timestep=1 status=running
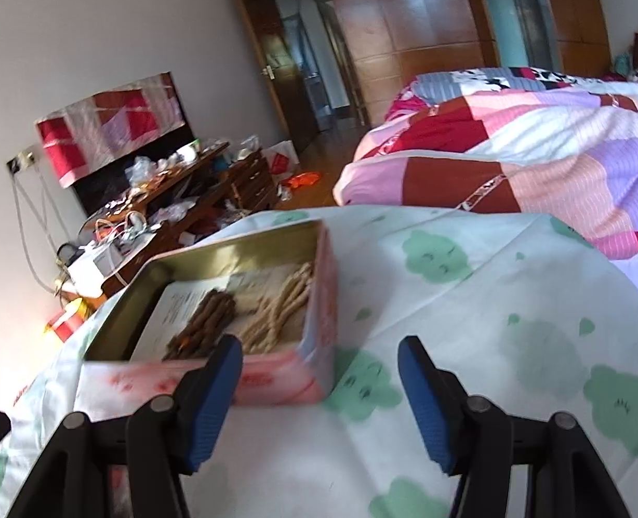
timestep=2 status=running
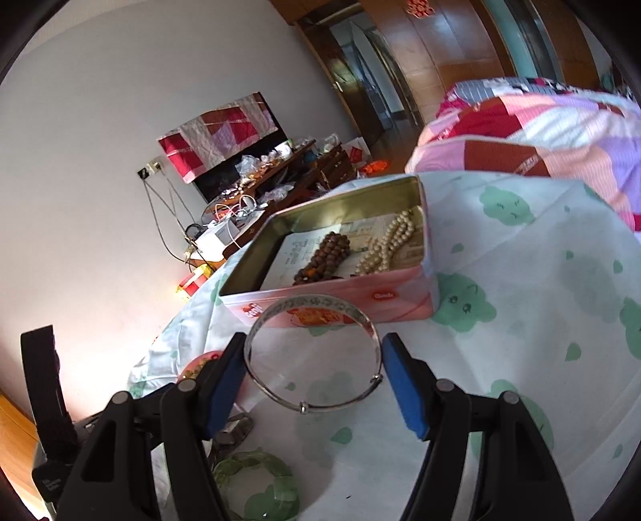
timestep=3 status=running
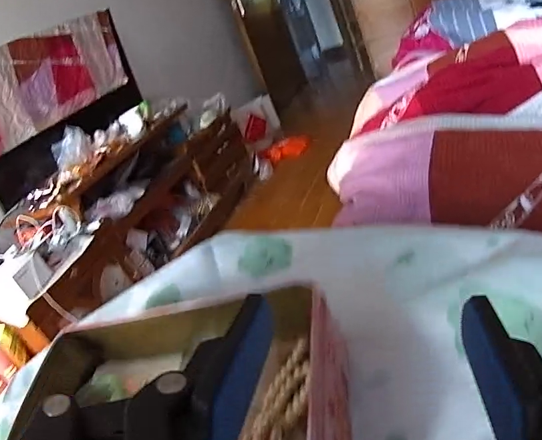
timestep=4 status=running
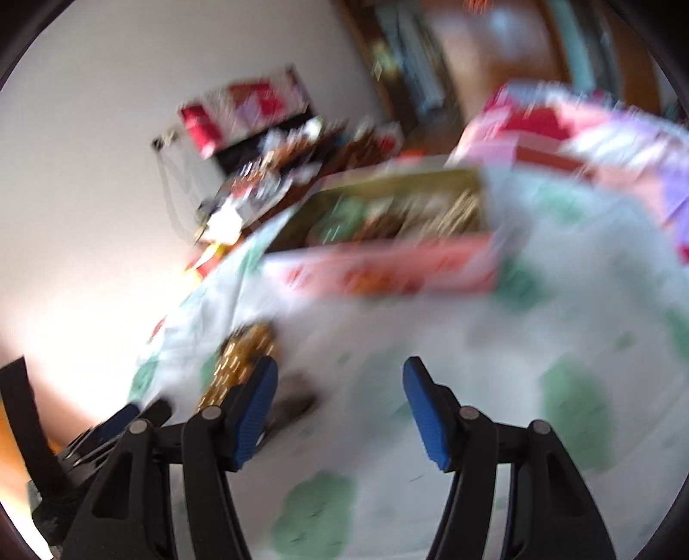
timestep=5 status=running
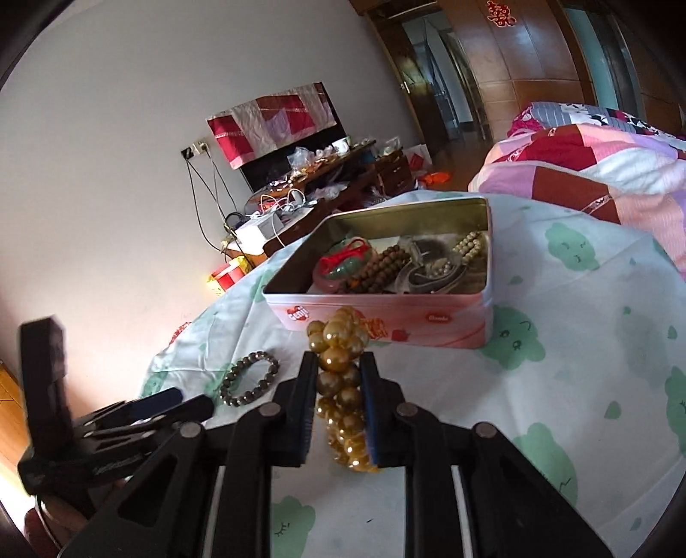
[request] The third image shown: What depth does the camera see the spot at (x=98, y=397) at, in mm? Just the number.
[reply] 230
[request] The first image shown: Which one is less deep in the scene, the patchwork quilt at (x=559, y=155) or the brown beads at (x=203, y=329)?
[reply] brown beads
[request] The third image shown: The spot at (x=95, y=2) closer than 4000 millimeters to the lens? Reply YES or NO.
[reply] YES
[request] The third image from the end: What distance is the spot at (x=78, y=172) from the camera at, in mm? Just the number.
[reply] 1294
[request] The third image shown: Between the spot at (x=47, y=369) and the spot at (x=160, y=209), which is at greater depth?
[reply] spot at (x=160, y=209)
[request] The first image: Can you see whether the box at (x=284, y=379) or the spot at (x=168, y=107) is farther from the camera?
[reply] spot at (x=168, y=107)
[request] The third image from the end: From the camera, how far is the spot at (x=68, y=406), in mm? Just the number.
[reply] 75
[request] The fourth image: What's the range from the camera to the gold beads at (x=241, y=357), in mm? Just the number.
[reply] 187
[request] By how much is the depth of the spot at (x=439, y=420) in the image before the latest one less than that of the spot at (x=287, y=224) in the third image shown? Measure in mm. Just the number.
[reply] 1577
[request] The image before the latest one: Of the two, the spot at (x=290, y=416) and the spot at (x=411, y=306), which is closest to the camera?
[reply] spot at (x=290, y=416)
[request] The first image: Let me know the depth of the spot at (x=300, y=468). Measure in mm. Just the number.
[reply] 142
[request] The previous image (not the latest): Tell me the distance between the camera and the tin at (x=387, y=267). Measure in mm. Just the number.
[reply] 179
